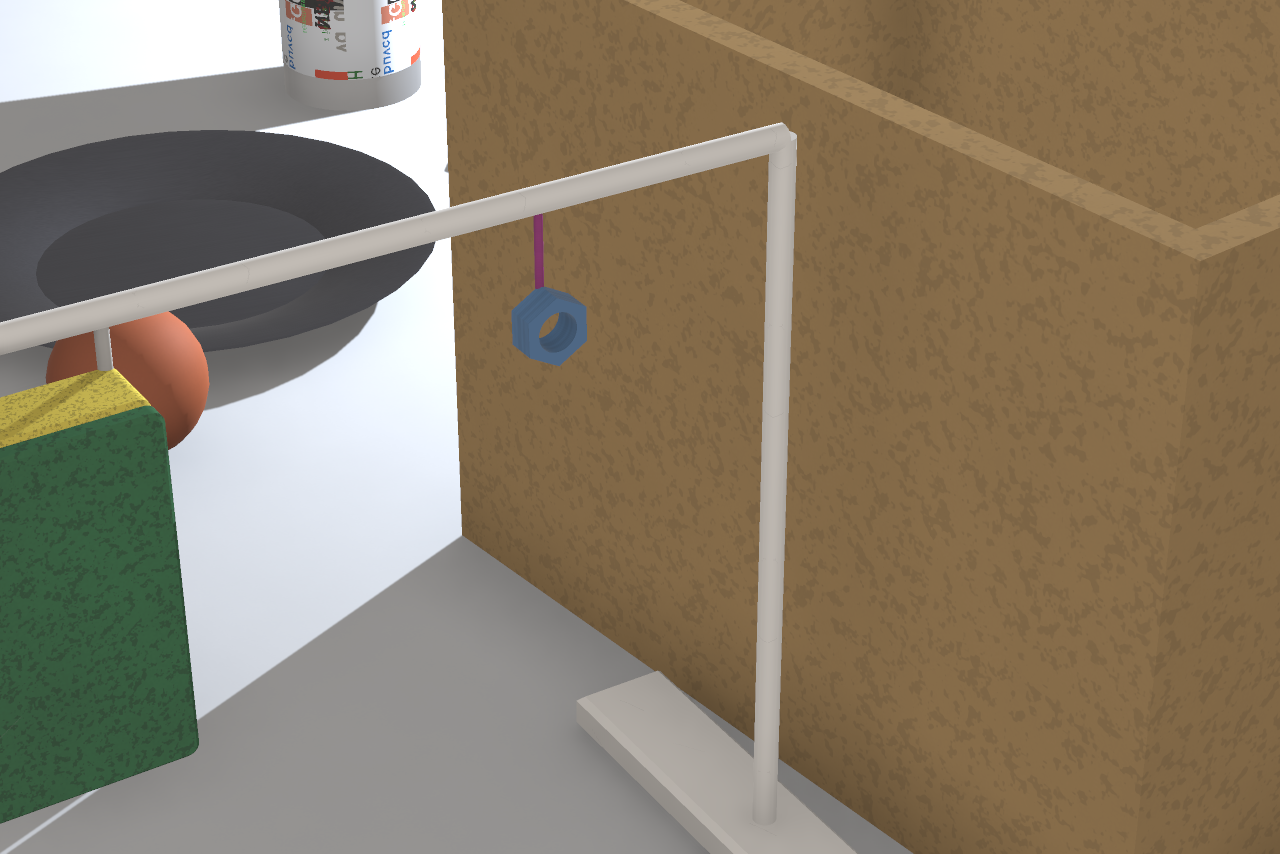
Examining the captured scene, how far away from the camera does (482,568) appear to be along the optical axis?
92.8 cm

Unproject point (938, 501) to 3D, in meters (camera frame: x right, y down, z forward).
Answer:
(0.079, 0.020, 0.737)

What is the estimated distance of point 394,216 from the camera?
1.133m

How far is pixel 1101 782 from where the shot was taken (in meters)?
0.720

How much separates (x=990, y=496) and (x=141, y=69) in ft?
2.273

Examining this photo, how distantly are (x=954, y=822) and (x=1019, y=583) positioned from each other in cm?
9.0

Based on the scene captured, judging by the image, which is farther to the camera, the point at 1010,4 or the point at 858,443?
the point at 1010,4

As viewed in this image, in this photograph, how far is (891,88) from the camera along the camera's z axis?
3.207 feet

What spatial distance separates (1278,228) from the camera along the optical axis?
0.649m

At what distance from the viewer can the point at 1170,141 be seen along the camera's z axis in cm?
88.8

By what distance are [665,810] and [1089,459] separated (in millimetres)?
196

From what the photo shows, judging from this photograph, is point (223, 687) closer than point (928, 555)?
No

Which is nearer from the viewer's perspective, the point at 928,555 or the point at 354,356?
the point at 928,555

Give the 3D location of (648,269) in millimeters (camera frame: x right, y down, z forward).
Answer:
(2, -46, 808)

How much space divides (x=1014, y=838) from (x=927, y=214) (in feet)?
0.581

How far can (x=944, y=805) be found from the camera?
0.777 m

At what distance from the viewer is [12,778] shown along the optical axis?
61.3cm
